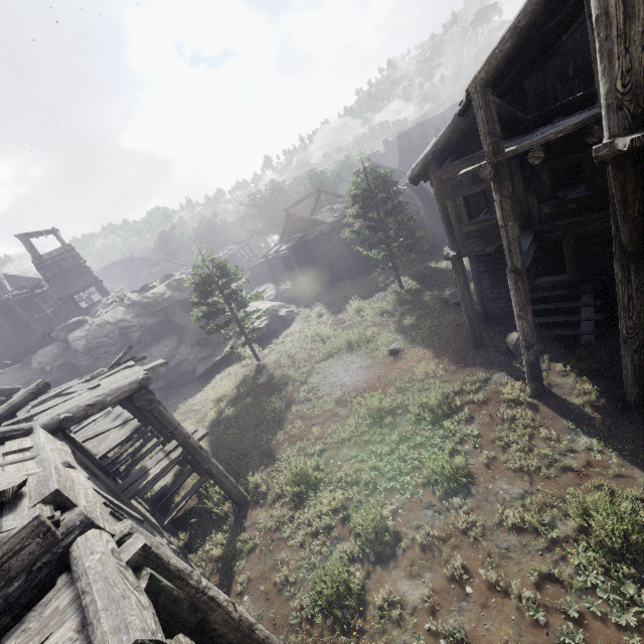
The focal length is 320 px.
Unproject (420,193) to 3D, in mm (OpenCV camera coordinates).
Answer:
(8008, -10471, 26281)

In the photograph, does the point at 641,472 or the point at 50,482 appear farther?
the point at 641,472

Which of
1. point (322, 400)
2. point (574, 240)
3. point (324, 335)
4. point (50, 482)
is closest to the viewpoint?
point (50, 482)

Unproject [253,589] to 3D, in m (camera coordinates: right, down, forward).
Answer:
(-1.76, 6.83, 8.23)

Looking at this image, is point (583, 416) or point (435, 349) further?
point (435, 349)

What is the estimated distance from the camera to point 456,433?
10.0 meters

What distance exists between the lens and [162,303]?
24.3 m

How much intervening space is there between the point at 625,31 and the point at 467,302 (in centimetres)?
915

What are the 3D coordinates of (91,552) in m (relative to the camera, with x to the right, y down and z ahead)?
(-2.45, 2.45, 3.42)

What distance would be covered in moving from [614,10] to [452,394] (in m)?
9.95

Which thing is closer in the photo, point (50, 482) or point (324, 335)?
point (50, 482)

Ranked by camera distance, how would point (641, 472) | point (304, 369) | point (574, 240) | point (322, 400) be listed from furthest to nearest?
1. point (304, 369)
2. point (322, 400)
3. point (574, 240)
4. point (641, 472)

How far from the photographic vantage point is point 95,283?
3122cm

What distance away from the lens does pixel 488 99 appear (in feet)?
23.3

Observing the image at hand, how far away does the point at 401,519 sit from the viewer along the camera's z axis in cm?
834

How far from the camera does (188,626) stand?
448 centimetres

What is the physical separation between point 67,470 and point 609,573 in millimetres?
9947

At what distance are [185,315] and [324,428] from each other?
16.9 meters

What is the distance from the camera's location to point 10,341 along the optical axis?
3094cm

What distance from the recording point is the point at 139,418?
13.0 meters

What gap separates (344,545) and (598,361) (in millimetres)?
9772

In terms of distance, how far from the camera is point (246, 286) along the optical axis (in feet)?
144

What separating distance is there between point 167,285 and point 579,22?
26.7 m
